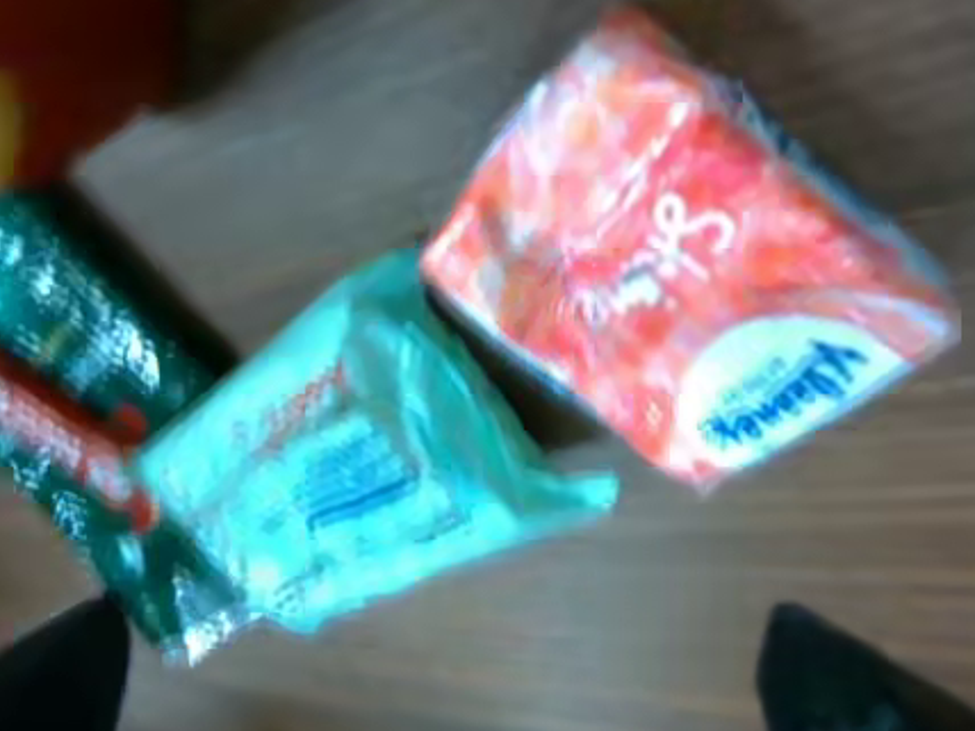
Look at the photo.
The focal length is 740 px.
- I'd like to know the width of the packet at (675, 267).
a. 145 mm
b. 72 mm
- b
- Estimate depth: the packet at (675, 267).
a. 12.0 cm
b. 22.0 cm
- a
